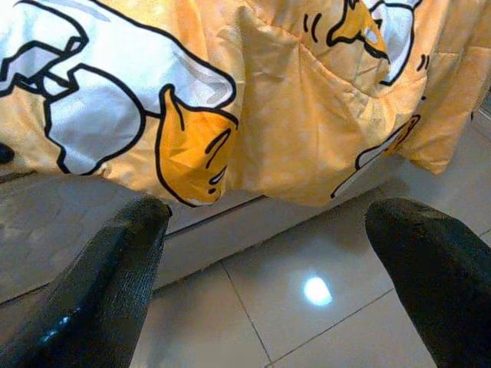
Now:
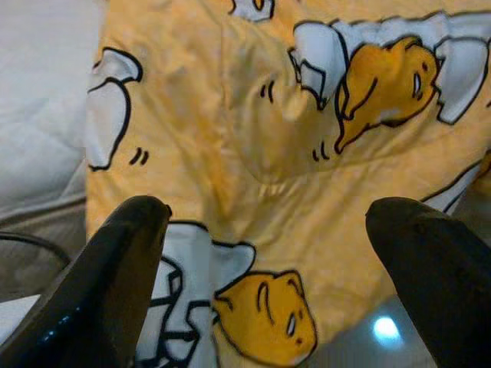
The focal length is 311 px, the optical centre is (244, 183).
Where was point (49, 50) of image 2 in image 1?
out of view
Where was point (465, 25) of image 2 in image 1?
out of view
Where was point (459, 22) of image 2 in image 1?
out of view
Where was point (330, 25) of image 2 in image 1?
out of view
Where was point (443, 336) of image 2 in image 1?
on the gripper
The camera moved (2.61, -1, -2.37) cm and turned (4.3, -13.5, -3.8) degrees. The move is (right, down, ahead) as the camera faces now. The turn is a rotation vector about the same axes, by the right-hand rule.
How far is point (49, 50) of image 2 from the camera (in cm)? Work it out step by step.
Match in image 1: out of view, so can't triangulate
Depth by eye ≈ 45.0 cm
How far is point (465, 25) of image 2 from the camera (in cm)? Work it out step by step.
Match in image 1: out of view, so can't triangulate
Depth by eye ≈ 39.5 cm
